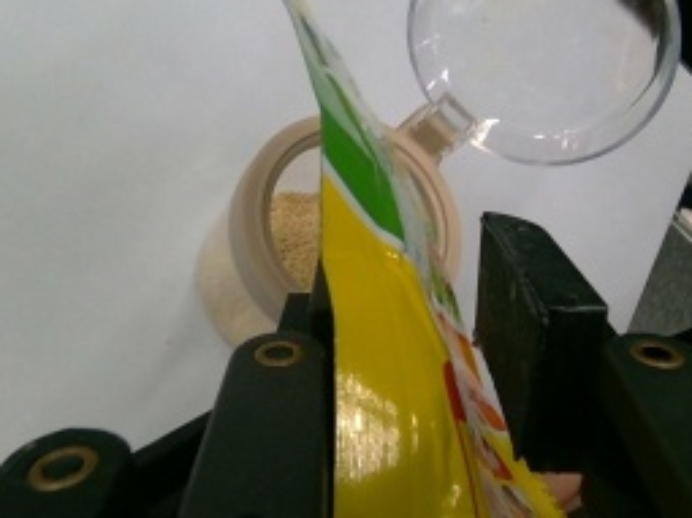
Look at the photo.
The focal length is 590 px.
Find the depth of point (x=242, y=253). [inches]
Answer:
About 7.3 in.
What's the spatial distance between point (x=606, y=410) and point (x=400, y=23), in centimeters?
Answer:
About 30.6 cm.
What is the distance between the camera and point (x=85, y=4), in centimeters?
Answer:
About 27.3 cm.
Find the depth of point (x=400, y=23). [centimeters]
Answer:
About 33.9 cm.
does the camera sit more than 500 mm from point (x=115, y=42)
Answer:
No.
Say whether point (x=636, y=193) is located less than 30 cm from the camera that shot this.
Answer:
No.
